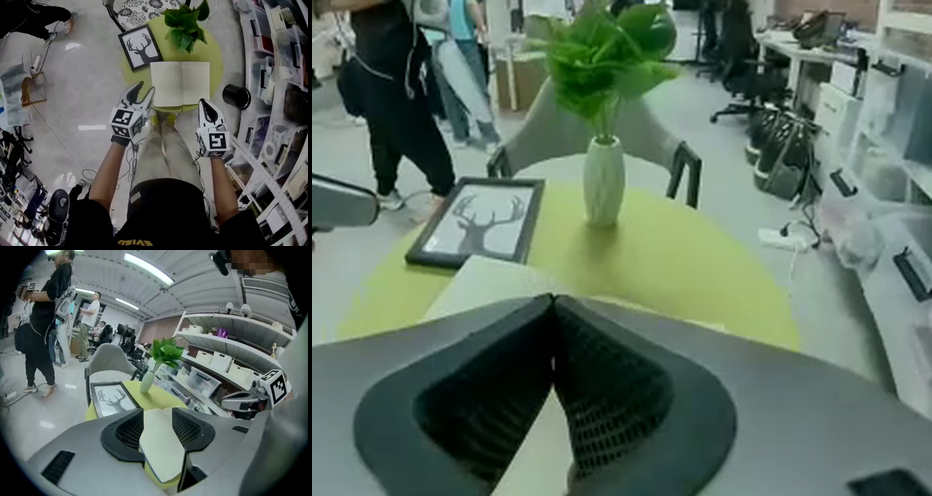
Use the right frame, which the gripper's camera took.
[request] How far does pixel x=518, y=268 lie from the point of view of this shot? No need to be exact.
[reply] 35 cm
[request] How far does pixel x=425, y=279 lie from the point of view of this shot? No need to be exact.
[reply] 34 cm
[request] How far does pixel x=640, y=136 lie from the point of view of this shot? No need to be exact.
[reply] 87 cm
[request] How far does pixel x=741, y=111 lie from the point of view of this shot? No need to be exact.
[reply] 262 cm
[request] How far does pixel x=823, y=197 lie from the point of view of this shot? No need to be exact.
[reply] 130 cm
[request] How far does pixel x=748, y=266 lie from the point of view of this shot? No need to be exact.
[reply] 41 cm
